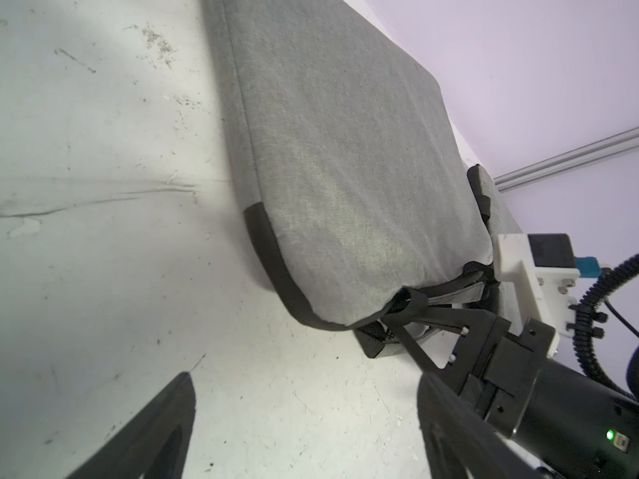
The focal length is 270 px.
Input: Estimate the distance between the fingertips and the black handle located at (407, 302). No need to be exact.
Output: 14 centimeters
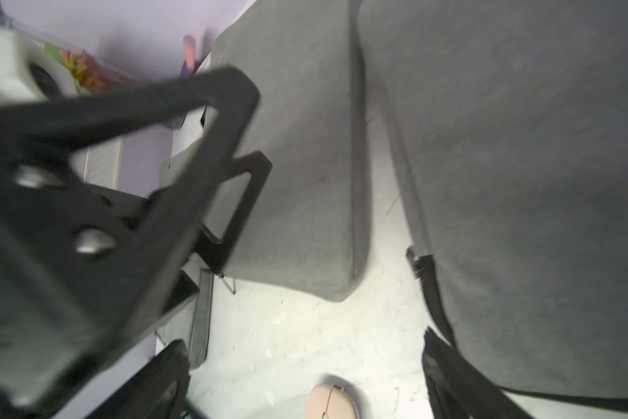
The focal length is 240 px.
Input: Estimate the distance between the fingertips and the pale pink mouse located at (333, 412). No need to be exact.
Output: 17 centimeters
